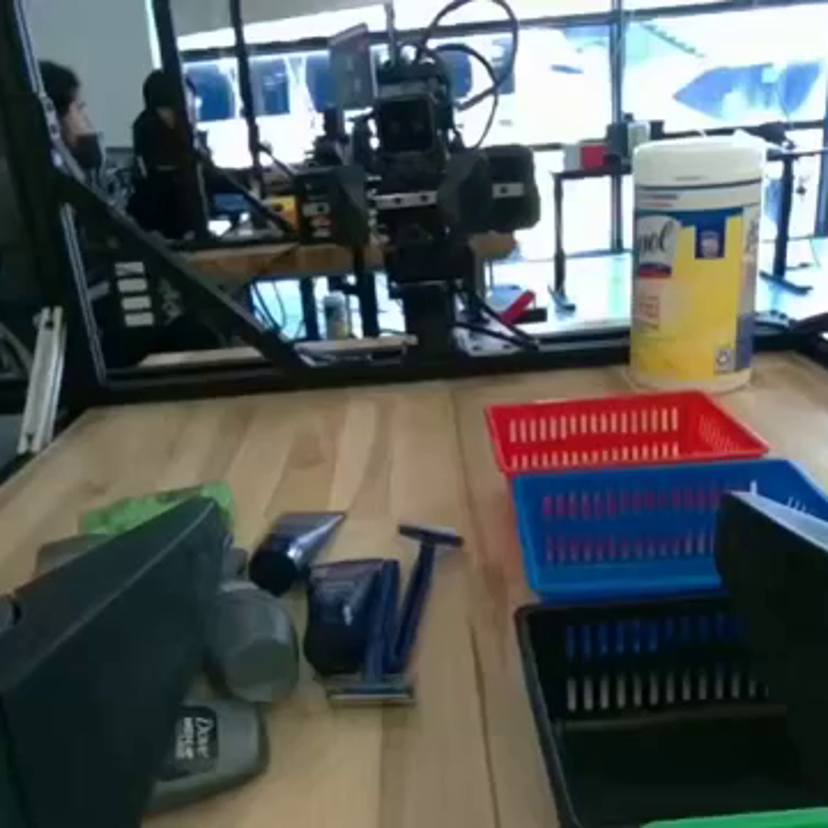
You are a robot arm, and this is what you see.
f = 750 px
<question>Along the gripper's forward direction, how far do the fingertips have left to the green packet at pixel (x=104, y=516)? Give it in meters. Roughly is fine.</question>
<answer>0.34 meters in the pointing direction.</answer>
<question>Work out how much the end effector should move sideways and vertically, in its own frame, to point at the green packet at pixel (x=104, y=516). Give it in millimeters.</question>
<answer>It's 213 millimeters to the left and 178 millimeters down.</answer>
